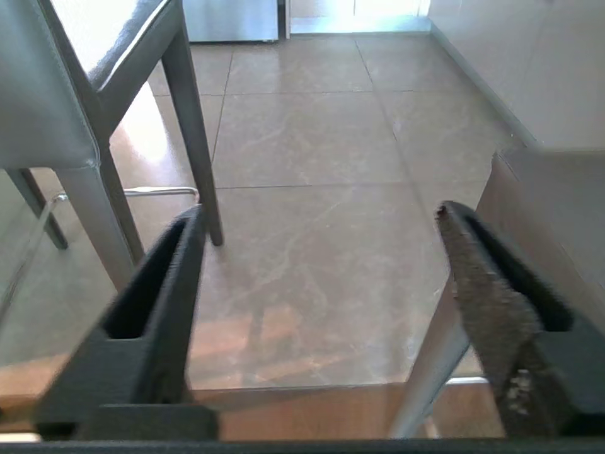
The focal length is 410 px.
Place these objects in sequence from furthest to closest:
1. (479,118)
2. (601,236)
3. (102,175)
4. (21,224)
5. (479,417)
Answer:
(479,118), (21,224), (479,417), (102,175), (601,236)

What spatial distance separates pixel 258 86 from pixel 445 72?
2.675 ft

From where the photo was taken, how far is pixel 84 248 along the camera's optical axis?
3.305ft

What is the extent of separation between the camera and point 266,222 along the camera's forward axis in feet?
3.56

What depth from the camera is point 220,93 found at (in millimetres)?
1624

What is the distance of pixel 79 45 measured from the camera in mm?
432

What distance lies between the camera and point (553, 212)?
26.4cm

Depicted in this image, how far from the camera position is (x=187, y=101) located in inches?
28.41

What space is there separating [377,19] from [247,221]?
151.4cm

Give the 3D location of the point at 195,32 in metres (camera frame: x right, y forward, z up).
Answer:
(-0.520, 1.950, 0.948)

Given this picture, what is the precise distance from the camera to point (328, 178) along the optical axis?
1.23 m

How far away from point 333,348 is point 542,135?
879mm

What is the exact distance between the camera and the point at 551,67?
1108 mm

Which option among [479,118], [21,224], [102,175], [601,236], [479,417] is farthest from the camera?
[479,118]

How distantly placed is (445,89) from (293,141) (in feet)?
2.35

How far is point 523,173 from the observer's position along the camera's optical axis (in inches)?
11.60

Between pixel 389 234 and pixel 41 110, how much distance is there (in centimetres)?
87.2

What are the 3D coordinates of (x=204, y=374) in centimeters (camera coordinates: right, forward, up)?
(-18.9, 77.5, -28.5)

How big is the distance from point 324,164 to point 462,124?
0.56 metres

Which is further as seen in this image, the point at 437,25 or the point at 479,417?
the point at 437,25

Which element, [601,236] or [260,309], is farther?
[260,309]

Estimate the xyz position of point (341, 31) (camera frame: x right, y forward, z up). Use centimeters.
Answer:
(20.4, 208.5, 101.2)

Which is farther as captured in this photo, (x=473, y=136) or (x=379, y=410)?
(x=473, y=136)
